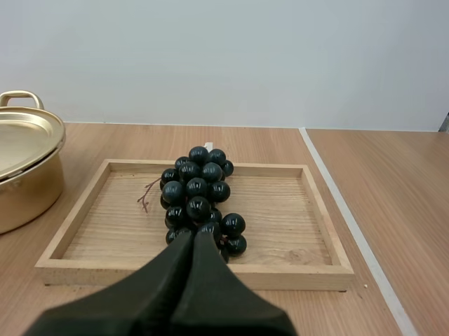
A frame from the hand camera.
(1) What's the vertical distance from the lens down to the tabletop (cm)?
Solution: 21.9 centimetres.
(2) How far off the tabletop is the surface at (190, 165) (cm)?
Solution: 6.6 centimetres.
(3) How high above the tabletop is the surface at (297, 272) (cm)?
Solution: 2.4 centimetres.
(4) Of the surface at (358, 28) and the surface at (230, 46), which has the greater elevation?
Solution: The surface at (358, 28).
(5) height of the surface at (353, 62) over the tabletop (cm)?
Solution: 11.8 centimetres.
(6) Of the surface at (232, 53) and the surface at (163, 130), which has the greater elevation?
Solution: The surface at (232, 53).
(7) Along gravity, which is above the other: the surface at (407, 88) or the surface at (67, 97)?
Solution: The surface at (407, 88).
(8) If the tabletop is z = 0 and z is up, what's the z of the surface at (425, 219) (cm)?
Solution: 0.0 centimetres.
